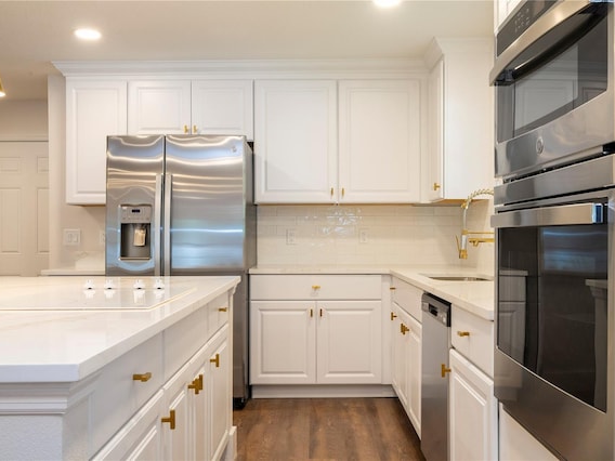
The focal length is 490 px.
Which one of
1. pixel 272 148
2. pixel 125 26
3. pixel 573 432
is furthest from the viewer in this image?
pixel 272 148

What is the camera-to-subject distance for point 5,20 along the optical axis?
284 cm

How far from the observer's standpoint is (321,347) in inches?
130

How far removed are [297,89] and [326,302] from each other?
153 cm

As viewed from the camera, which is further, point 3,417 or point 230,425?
point 230,425

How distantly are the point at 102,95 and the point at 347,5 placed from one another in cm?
195

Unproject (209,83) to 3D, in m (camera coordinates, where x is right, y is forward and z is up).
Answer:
(-0.71, 3.52, 1.06)

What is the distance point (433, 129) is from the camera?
3334mm

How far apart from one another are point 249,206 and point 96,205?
1255 millimetres

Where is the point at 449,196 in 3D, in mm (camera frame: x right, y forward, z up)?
(919, 3136, 220)

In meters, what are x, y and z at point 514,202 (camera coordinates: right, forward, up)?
(0.56, 1.30, 0.07)

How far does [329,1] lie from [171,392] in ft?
7.01

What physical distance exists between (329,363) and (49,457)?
8.68ft

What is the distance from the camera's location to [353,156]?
3515 millimetres

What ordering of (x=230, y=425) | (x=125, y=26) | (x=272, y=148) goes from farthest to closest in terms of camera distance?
(x=272, y=148) > (x=125, y=26) > (x=230, y=425)

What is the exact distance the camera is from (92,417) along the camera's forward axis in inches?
34.6

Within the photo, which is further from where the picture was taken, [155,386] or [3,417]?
[155,386]

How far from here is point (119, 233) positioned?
312cm

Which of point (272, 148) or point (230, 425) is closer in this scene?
point (230, 425)

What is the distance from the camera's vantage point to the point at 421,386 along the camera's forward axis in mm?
2349

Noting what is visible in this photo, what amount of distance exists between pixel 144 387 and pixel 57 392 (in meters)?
0.45

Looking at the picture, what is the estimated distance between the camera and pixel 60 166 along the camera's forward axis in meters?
3.83

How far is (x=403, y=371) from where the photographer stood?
2.92m
